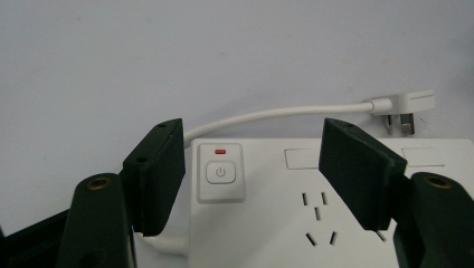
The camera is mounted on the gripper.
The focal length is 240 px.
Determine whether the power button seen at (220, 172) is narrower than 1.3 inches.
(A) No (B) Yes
(B)
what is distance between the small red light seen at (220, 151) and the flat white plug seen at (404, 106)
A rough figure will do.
6 inches
